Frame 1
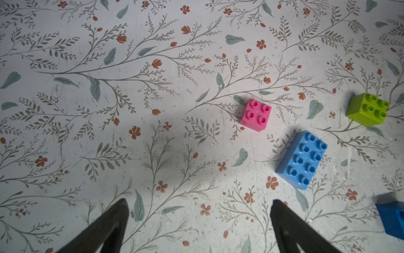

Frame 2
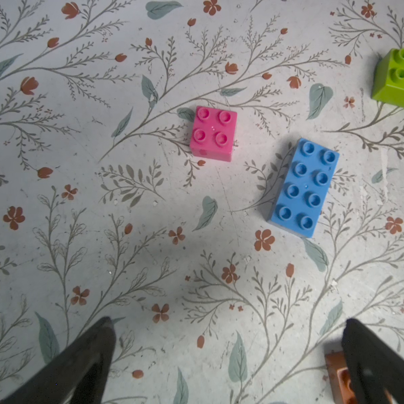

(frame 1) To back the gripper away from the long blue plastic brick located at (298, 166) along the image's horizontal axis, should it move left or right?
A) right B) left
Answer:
B
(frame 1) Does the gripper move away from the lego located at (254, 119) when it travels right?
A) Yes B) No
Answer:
B
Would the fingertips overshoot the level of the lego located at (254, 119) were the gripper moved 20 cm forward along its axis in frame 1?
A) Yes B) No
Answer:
A
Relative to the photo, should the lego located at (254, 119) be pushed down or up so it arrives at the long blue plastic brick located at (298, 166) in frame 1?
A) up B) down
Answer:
B
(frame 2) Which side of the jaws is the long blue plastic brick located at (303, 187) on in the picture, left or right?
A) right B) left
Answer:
A
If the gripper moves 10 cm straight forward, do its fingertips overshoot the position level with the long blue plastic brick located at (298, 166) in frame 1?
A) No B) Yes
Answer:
B
